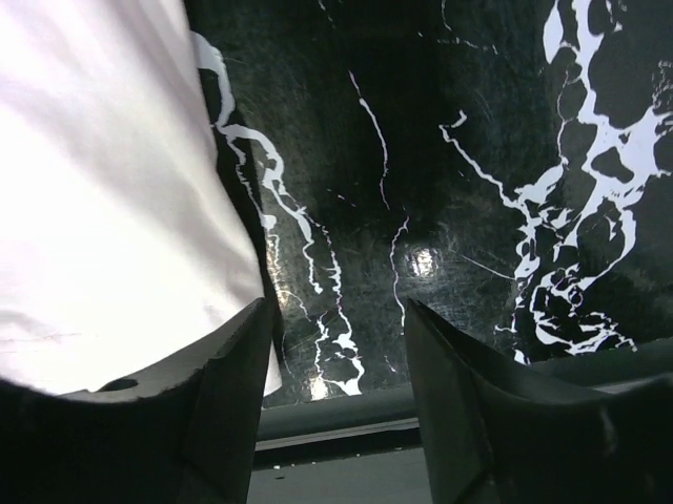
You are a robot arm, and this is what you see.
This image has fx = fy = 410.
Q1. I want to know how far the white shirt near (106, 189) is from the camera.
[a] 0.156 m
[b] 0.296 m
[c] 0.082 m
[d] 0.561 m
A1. [a] 0.156 m

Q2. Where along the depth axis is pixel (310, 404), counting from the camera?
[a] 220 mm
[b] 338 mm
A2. [a] 220 mm

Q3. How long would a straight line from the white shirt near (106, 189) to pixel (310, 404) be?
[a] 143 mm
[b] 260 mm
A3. [a] 143 mm

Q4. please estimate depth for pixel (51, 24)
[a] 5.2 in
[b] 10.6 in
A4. [a] 5.2 in

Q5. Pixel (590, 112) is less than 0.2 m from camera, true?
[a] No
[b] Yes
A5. [b] Yes

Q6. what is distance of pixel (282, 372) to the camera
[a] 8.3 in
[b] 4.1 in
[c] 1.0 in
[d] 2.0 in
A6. [a] 8.3 in

